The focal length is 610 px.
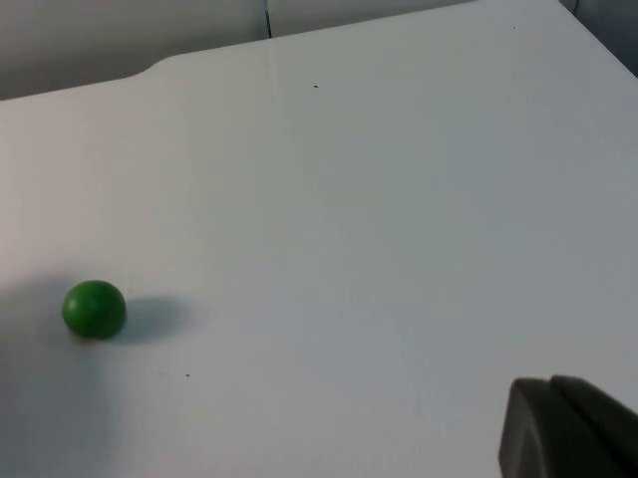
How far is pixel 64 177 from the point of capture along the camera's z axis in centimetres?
60.1

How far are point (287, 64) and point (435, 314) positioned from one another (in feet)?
1.249

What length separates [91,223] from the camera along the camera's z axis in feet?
1.823

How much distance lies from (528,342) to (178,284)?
0.906 feet

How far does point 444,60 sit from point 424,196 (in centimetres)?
22.1

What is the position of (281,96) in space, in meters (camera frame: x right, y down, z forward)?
(-0.040, -0.175, 0.664)

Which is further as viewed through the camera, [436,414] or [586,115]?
[586,115]

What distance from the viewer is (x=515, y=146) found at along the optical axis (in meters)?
0.580

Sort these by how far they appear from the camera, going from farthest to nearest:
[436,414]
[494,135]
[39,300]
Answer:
1. [494,135]
2. [39,300]
3. [436,414]

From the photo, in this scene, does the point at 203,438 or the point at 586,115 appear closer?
the point at 203,438

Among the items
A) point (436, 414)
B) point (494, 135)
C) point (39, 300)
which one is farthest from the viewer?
point (494, 135)

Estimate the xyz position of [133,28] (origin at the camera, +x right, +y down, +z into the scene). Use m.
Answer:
(-0.223, -0.276, 0.740)

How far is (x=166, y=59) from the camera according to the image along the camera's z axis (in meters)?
0.731

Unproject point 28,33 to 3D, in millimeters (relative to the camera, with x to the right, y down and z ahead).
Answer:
(-339, -262, 717)

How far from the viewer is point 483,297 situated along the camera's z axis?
469 millimetres

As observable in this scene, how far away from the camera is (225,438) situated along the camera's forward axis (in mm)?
411

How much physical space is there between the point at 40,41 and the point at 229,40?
22.3 cm

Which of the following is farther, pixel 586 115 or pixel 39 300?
pixel 586 115

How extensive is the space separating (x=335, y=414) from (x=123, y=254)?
0.239m

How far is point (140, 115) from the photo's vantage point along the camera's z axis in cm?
66.1

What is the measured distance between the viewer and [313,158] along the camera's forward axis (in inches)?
23.29

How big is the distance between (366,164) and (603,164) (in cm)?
21.4

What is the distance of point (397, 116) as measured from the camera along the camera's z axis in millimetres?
626
